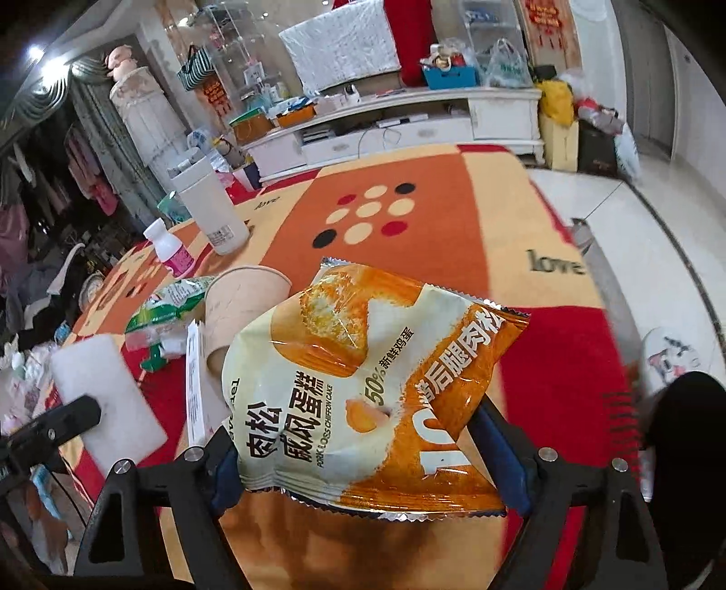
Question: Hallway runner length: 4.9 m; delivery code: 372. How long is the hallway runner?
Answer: The hallway runner is 4.9 m long.

Question: Check if the spot at column 191, row 331 is closer to camera than the long white cabinet at column 409, row 118. (yes/no)
Answer: yes

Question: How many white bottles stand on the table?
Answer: There are two white bottles on the table.

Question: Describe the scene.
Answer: A black gripper holds a cream and orange snack packet with Chinese writing over a table with a patterned orange, red and yellow cloth. Bottles, a paper cup and other items are on the left side of the table. Behind it is a cluttered room with a long white cabinet, hanging clothes and a pale tiled floor.

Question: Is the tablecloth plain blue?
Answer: No, it isn't.

